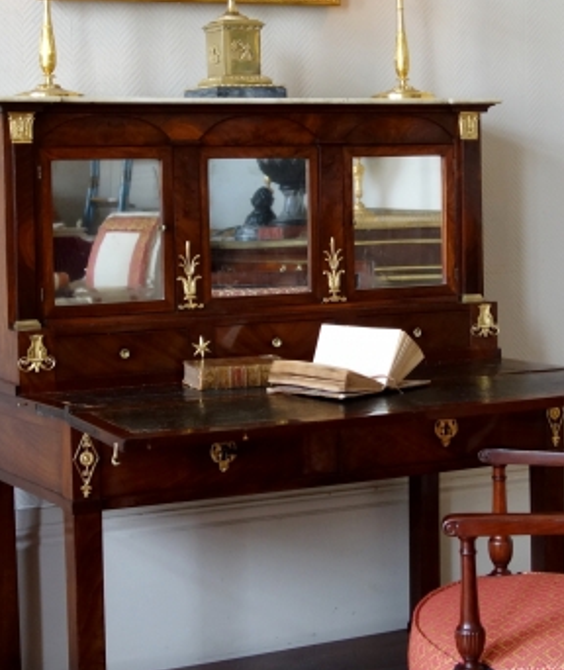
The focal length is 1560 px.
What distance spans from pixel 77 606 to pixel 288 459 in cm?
50

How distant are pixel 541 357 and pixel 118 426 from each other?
175cm

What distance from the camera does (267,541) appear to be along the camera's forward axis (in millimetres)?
3990

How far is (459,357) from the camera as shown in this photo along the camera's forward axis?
146 inches

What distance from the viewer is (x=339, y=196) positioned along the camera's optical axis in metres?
3.58

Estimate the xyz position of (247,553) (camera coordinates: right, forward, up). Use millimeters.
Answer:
(-85, 3967, -550)

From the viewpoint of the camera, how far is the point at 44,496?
321cm

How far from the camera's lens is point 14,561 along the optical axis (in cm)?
362

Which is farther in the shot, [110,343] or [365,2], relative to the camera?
[365,2]

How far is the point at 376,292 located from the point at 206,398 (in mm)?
595

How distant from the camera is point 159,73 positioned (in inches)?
149

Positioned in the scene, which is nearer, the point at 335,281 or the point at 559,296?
the point at 335,281

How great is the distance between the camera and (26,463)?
10.8ft

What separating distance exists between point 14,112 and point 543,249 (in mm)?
1670

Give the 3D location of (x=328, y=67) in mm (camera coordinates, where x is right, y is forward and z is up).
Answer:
(118, 3979, 686)

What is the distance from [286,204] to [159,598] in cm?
105

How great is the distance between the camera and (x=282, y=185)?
11.6ft

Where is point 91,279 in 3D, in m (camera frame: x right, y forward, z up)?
(-0.41, 3.36, 0.12)

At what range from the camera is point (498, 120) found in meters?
4.19

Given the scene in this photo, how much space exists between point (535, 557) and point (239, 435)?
1044 millimetres

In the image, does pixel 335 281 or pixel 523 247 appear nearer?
pixel 335 281
